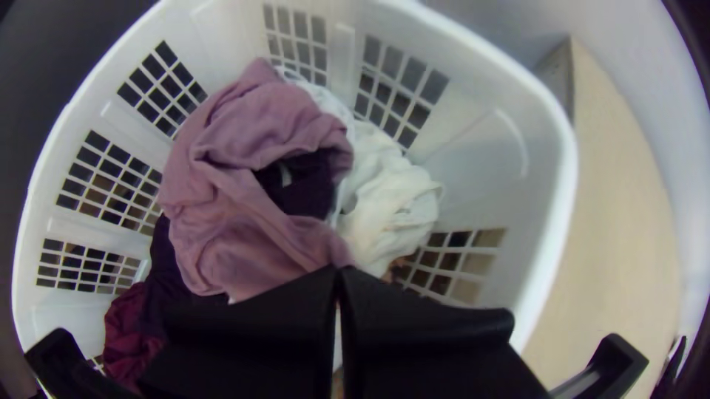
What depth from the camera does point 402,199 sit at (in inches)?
8.93

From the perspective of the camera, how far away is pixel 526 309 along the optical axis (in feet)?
0.309

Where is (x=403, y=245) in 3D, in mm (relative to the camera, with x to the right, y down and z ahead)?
(63, 39, 235)

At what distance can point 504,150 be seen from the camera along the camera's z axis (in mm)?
170

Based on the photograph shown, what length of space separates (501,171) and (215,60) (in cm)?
33.6

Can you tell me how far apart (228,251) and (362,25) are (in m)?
0.211

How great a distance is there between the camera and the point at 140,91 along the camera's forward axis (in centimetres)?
20.1

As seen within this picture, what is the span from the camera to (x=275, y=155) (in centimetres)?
19.8

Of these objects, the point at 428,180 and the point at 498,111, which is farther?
the point at 428,180

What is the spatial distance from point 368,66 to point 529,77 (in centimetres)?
14.2

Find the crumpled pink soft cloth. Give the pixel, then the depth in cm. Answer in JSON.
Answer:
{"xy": [236, 162], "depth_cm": 18.3}

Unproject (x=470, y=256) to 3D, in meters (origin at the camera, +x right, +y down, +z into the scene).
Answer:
(0.098, 0.038, 0.167)

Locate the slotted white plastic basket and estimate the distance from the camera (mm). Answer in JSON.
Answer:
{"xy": [544, 222], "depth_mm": 108}

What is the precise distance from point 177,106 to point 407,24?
0.277 meters

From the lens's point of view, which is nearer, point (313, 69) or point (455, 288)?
point (455, 288)

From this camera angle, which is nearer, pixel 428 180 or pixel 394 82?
pixel 394 82

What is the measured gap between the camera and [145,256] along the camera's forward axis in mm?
319

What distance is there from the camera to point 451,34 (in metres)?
0.135

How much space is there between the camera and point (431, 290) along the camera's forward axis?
197 millimetres
